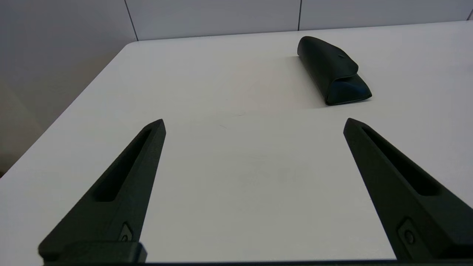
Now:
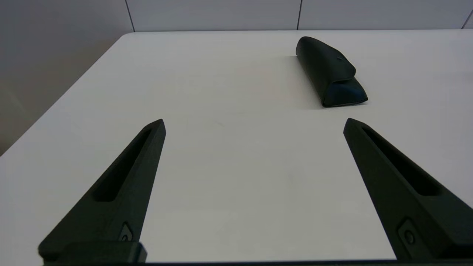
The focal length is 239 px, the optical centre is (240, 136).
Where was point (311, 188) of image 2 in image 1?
[316, 186]
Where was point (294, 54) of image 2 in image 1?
[296, 54]
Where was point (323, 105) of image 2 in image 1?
[326, 104]
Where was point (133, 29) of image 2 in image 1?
[137, 38]
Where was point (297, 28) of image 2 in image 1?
[298, 28]
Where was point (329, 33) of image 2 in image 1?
[330, 32]
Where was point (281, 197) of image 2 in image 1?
[286, 196]
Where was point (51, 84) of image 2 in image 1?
[59, 95]
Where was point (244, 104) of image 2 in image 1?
[247, 106]
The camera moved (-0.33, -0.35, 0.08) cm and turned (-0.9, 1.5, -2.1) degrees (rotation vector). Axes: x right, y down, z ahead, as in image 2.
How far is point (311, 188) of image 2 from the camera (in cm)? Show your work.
Same point in image 1: (316, 186)
Lens distortion: small
With the camera's turn undone = (316, 186) rotated by (0.9, -1.5, 2.1) degrees = (307, 184)
Parallax in x = 307 - 311 = -4 px, too small to triangulate
Estimated depth: about 24.0 cm
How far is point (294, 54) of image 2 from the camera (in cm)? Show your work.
Same point in image 1: (296, 54)
Lens distortion: small
With the camera's turn undone = (296, 54) rotated by (0.9, -1.5, 2.1) degrees = (293, 52)
Parallax in y = 52 - 54 = -2 px, too small to triangulate
Estimated depth: about 47.8 cm
